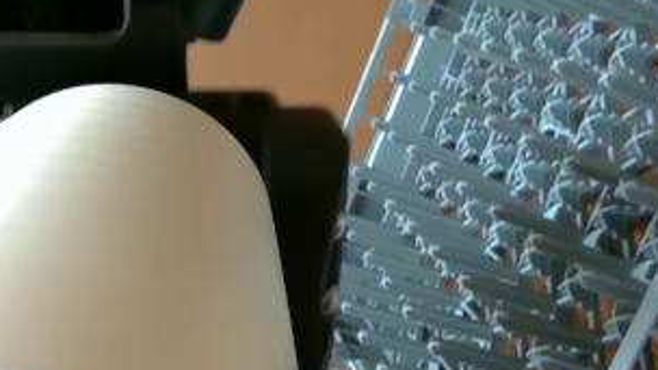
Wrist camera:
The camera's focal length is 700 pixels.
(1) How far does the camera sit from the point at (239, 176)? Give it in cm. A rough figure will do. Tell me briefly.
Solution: 11 centimeters or so.
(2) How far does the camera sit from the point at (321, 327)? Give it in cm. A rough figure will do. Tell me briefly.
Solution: 13 centimeters or so.
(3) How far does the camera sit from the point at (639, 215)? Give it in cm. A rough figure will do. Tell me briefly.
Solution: 46 centimeters or so.
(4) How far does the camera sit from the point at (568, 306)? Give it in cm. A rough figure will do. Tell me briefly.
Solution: 50 centimeters or so.
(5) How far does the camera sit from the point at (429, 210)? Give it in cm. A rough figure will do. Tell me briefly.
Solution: 67 centimeters or so.
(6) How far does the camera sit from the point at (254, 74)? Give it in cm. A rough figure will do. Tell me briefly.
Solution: 88 centimeters or so.
